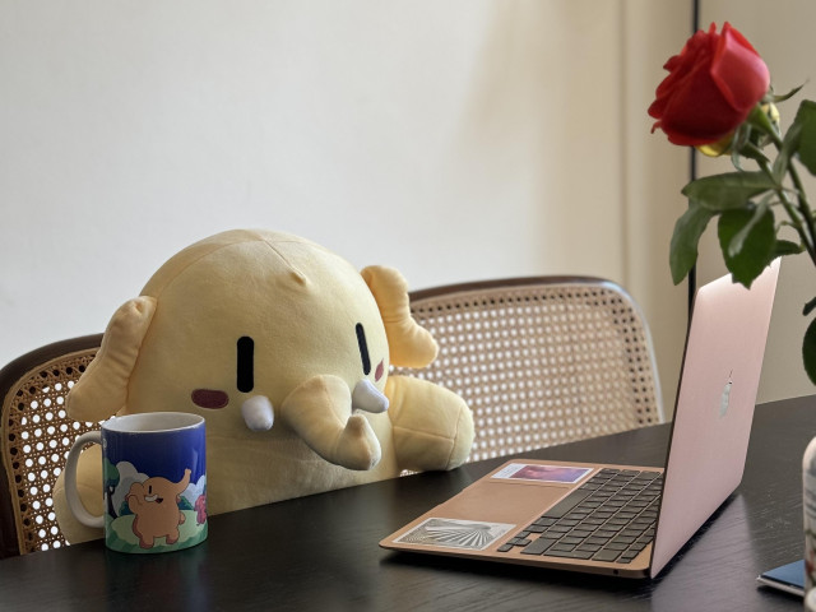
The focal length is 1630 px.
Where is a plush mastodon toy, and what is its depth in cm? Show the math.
Position in the image: (273, 371)
Edges: (93, 364), (468, 409)
Apparent span = √((468 - 93)² + (409 - 364)²) = 378 px
True span ≈ 31.1 cm
Distance = focal length × true span / apparent span = 1630 × 31.1 / 378 = 134.1 cm
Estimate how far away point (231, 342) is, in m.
1.319
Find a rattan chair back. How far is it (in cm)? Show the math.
Position in the image: (541, 358)
Edges: (413, 315), (658, 384)
Apparent span = √((658 - 413)² + (384 - 315)²) = 255 px
True span ≈ 27.8 cm
Distance = focal length × true span / apparent span = 1630 × 27.8 / 255 = 177.7 cm
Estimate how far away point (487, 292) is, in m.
1.745
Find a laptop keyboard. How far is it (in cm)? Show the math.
Position in the image: (597, 519)
Edges: (499, 551), (659, 495)
Apparent span = √((659 - 499)² + (551 - 495)²) = 170 px
True span ≈ 12.8 cm
Distance = focal length × true span / apparent span = 1630 × 12.8 / 170 = 122.7 cm
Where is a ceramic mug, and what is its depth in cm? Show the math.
Position in the image: (147, 481)
Edges: (147, 551), (148, 412)
Apparent span = √((148 - 147)² + (551 - 412)²) = 139 px
True span ≈ 10.2 cm
Distance = focal length × true span / apparent span = 1630 × 10.2 / 139 = 119.6 cm
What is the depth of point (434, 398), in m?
1.465
